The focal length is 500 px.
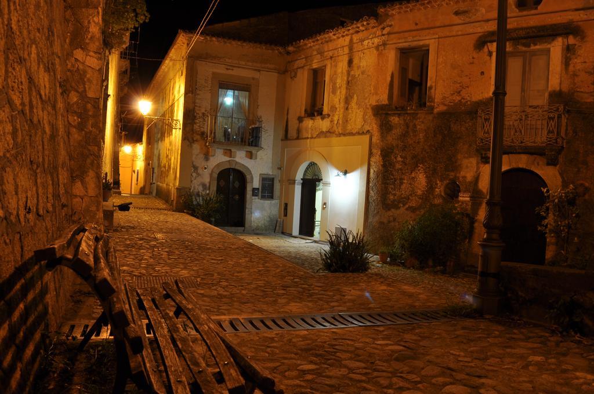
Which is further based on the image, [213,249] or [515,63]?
[515,63]

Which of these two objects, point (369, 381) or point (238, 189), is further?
point (238, 189)

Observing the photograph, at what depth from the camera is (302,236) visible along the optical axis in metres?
19.2

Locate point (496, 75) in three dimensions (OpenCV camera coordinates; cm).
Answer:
(280, -171, 708)

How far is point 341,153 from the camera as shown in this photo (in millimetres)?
16938

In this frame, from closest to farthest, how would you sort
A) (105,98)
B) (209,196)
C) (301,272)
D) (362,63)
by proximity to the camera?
(301,272) → (105,98) → (362,63) → (209,196)

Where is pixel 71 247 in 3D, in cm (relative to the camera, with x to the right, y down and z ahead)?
(-134, 30, 299)

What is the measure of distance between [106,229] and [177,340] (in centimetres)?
846

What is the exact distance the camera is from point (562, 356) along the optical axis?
5191 millimetres

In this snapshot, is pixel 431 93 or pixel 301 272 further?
pixel 431 93

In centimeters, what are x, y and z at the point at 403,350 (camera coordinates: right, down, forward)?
(108, 156, 511)

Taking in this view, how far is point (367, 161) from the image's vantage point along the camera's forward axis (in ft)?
51.7

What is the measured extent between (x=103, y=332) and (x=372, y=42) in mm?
13353

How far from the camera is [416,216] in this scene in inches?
567

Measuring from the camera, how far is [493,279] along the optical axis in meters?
6.91

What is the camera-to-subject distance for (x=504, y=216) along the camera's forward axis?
522 inches

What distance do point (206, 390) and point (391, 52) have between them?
1422 centimetres

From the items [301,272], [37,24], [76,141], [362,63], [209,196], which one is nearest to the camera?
[37,24]

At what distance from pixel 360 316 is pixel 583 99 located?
9.23m

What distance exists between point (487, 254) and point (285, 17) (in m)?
17.0

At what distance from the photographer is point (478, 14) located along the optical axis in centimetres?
1358

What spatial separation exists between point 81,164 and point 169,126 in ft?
56.9

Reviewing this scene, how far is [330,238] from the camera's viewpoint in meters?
11.1
